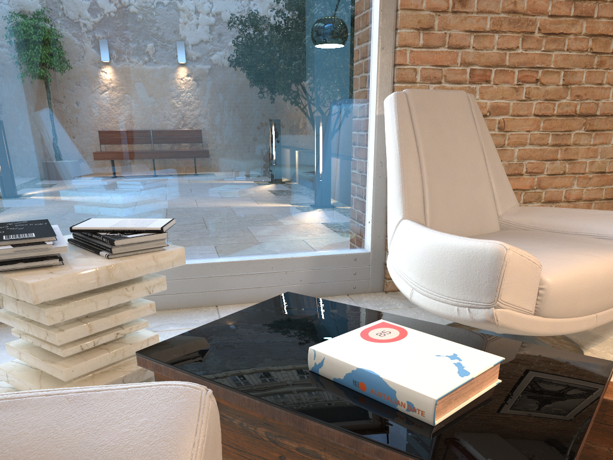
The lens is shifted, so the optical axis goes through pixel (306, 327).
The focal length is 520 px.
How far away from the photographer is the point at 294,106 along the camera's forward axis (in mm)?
2473

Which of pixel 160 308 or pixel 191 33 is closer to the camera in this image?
pixel 191 33

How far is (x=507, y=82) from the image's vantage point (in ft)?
8.47

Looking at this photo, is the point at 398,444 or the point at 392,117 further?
the point at 392,117

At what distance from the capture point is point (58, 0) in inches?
83.3

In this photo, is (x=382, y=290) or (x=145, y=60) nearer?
(x=145, y=60)

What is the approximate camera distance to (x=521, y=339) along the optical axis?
2023 mm

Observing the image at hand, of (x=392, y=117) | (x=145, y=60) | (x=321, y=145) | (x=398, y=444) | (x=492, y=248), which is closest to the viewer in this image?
(x=398, y=444)

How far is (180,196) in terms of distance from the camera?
2.49 metres

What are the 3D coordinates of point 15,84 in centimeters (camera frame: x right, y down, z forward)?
(-122, -101, 218)

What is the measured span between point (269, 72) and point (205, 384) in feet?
5.92

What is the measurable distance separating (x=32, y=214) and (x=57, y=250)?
116cm

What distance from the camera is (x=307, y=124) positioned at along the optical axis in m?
2.51

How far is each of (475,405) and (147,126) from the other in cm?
200

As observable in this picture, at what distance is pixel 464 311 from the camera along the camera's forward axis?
5.27 feet

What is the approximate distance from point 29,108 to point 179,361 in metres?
1.68

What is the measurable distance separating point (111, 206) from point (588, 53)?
247 cm

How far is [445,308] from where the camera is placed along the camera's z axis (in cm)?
167

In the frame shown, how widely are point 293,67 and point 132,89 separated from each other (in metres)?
0.73

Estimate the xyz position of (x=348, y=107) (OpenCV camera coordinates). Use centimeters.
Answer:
(20, -107, 253)

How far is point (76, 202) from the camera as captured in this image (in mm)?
2392

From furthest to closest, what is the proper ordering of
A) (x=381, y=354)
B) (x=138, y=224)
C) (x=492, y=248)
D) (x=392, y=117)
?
1. (x=392, y=117)
2. (x=138, y=224)
3. (x=492, y=248)
4. (x=381, y=354)

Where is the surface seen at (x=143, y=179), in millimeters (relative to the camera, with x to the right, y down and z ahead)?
(-758, -685, 2427)
